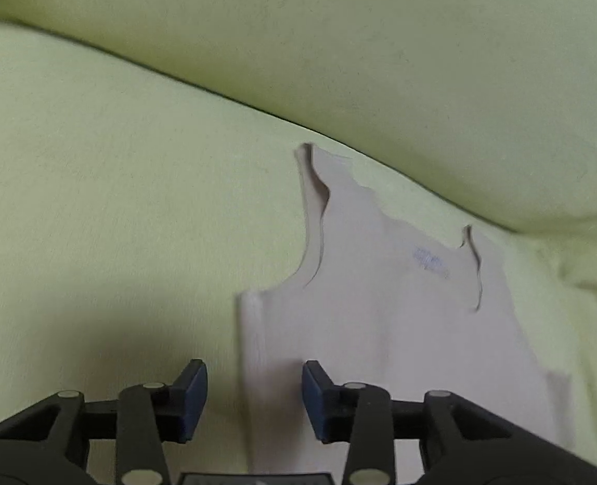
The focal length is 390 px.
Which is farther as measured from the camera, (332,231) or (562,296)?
(562,296)

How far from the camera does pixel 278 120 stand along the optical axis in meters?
0.32

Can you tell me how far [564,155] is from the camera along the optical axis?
12.41 inches

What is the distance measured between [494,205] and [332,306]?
282mm

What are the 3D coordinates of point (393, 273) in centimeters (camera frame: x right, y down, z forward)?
(6.6, 2.1, 26.1)

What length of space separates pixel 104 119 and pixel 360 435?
23.8 cm

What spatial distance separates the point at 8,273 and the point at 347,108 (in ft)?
0.87

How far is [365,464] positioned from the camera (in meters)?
0.06

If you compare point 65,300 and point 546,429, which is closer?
point 65,300

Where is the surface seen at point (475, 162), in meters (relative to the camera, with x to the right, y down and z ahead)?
(0.170, -0.078, 0.341)

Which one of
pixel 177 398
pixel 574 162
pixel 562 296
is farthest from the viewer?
pixel 562 296

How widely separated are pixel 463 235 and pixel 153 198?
0.967ft

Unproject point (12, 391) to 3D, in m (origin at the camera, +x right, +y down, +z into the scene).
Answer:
(-0.108, 0.055, 0.109)

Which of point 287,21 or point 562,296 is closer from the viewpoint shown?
point 287,21

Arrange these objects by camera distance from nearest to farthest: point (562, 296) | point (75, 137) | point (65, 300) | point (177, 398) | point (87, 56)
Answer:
point (177, 398)
point (65, 300)
point (75, 137)
point (87, 56)
point (562, 296)

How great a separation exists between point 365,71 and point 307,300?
0.17 meters

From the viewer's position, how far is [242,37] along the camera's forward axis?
9.52 inches

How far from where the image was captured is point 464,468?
0.06 metres

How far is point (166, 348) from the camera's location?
0.508 ft

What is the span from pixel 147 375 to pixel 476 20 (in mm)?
300

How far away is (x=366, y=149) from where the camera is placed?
34.5 centimetres

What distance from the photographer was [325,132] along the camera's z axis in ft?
1.08

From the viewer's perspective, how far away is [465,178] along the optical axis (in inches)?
14.19
